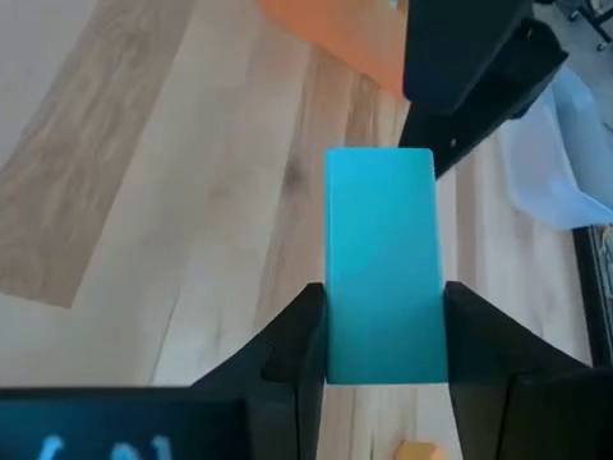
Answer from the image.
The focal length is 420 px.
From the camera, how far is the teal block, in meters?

0.101 m

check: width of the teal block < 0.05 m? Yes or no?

yes

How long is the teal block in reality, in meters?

0.058 m

